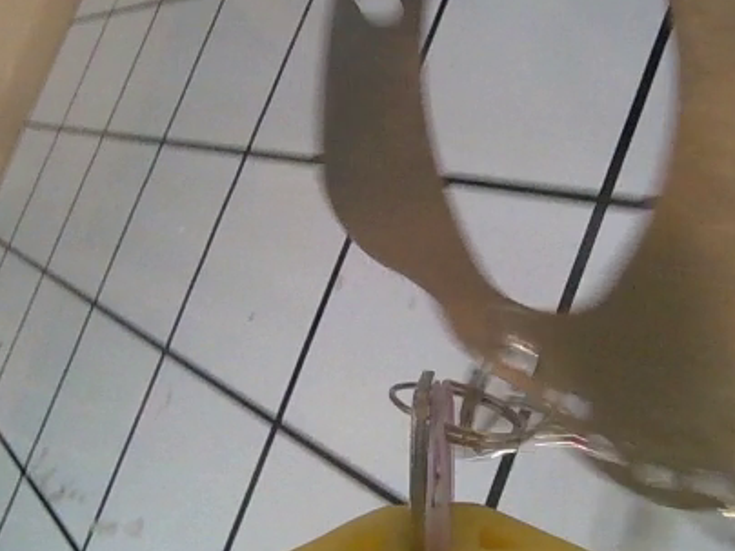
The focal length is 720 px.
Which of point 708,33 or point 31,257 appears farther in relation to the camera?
point 31,257

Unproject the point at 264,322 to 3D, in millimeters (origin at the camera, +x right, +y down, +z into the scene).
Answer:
(-40, 19, 288)

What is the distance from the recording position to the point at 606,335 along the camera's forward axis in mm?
174

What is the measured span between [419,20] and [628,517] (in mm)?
202

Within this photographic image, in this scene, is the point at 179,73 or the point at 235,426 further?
the point at 179,73

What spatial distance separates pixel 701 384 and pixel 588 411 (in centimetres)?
2.9

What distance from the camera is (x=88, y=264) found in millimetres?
442

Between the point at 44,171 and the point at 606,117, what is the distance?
0.484m

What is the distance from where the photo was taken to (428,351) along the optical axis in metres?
0.219

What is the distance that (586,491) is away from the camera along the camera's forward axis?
0.551ft

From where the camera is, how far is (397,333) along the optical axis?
23.2 cm

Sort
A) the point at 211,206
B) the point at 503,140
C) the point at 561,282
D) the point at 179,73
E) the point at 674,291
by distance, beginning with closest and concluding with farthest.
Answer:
the point at 674,291, the point at 561,282, the point at 503,140, the point at 211,206, the point at 179,73

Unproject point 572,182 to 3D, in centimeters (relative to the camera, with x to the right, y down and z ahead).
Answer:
(5.9, -2.7, 20.2)

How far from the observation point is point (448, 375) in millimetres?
211

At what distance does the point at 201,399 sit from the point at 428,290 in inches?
4.95

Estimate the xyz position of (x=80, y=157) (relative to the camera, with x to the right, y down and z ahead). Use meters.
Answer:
(-0.200, -0.083, 0.518)

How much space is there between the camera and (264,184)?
32.4cm

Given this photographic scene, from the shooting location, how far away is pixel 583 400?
0.573 feet

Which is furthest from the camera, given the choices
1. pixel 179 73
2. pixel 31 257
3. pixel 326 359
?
pixel 31 257

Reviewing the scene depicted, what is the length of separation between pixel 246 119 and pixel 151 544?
0.198m

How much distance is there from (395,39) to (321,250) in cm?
9.1

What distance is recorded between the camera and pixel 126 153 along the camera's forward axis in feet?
1.504

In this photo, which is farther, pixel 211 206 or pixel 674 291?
pixel 211 206
